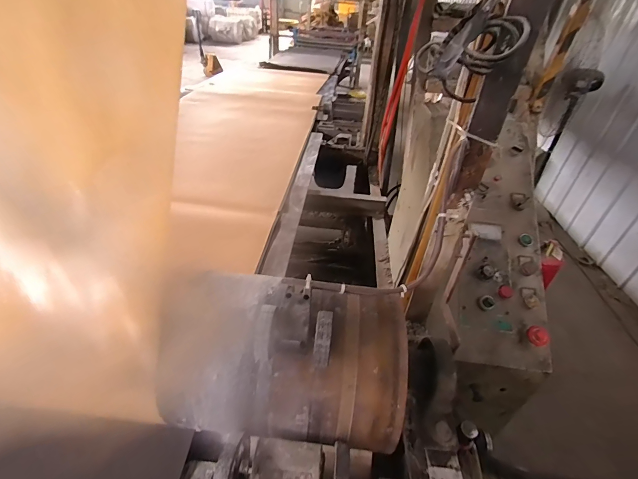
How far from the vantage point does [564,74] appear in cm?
214.3

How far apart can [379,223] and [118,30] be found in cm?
106.6

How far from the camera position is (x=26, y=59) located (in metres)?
0.39

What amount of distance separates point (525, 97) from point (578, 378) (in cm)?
132.6

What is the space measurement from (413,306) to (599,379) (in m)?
1.54

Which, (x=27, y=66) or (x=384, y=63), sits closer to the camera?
(x=27, y=66)

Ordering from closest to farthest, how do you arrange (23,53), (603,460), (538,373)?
(23,53) < (538,373) < (603,460)

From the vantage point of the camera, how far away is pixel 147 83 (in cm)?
39.5

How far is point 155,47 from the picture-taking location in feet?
1.29

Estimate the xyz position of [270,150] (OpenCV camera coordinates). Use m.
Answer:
(-0.249, -0.457, 1.631)

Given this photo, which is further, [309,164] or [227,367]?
[309,164]

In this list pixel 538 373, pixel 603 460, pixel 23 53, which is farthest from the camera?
pixel 603 460

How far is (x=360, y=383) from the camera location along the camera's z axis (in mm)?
401

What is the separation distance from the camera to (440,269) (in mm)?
576

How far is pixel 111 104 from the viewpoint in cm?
39.9

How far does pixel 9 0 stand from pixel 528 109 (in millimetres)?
1697

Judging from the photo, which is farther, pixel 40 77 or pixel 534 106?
pixel 534 106

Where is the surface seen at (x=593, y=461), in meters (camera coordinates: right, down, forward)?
(1.143, 0.923, 1.325)

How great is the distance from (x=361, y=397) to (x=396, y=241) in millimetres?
734

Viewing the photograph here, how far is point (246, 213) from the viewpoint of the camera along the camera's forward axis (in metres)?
1.09

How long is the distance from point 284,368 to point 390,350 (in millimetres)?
138

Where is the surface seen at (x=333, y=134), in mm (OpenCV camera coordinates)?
(95, -687, 2086)

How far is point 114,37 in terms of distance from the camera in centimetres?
39.5
